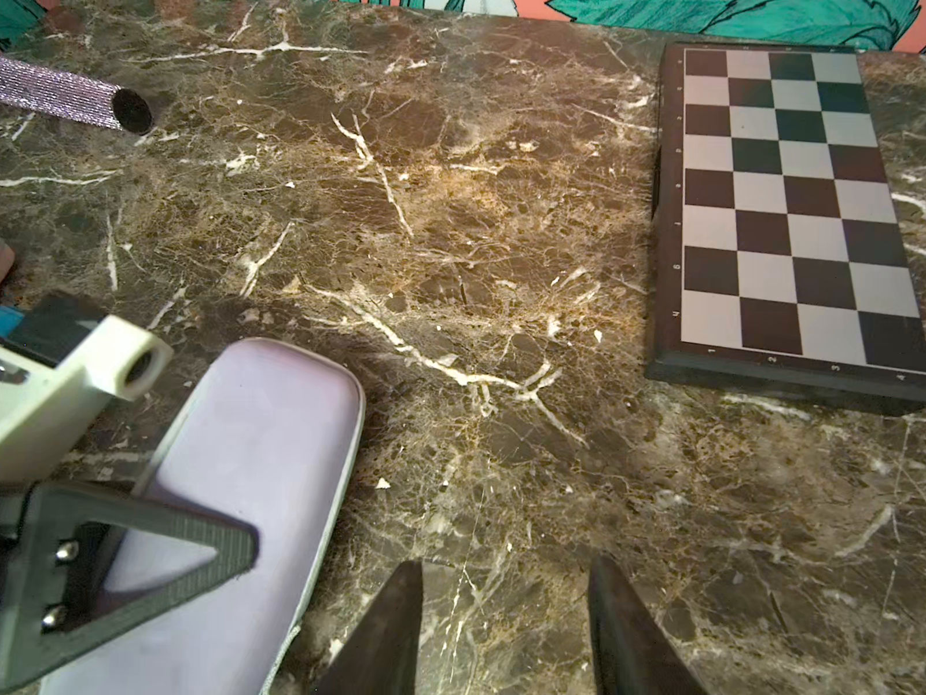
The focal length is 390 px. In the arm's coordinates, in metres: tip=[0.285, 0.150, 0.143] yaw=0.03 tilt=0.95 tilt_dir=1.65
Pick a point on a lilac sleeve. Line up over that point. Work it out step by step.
Lilac sleeve: at (248, 457)
Going straight down, the gripper lands at: (517, 577)
Gap right in the image ≈ -0.128 m
Gap up in the image ≈ 0.047 m
Image right, in the arm's axes = (cos(yaw), sin(yaw)) = (cos(0.03), sin(0.03)) = (1.000, 0.030)
Image up, in the arm's axes = (-sin(yaw), cos(yaw)) = (-0.030, 1.000)
Move = gap right × image right + gap up × image up = -0.128 × (1.000, 0.030) + 0.047 × (-0.030, 1.000) = (-0.129, 0.043) m
Goal = tip + move = (0.285, 0.150) + (-0.129, 0.043) = (0.156, 0.193) m
Length of the move = √((-0.129)² + 0.043²) = 0.136 m
Lined up before the move (within 0.02 m)? 0.136 ≥ 0.02, so no
